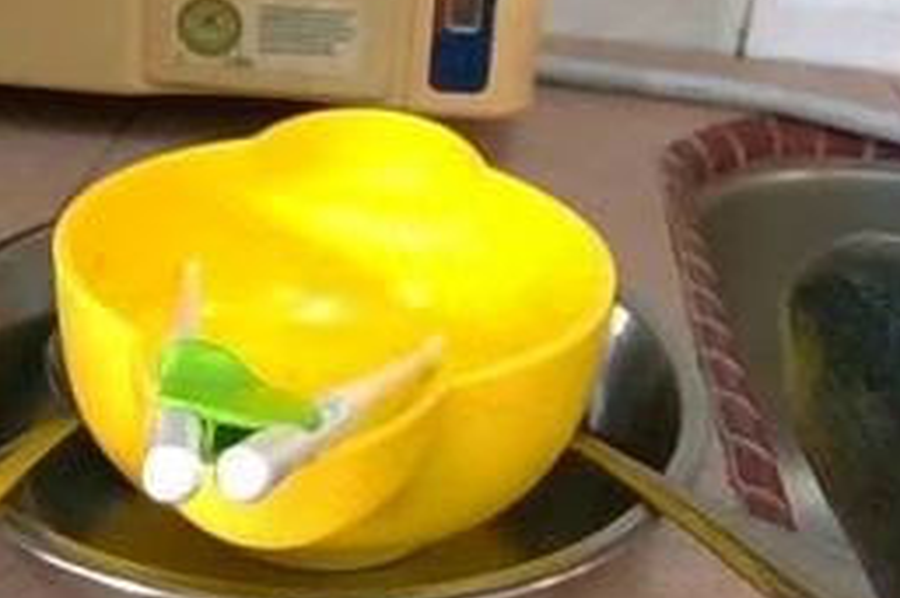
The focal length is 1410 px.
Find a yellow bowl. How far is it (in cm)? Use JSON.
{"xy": [330, 323], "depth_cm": 30.8}
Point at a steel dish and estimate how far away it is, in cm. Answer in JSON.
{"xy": [29, 501], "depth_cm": 24.6}
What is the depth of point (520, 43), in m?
0.423
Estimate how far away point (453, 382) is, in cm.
22.2
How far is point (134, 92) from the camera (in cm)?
43.2
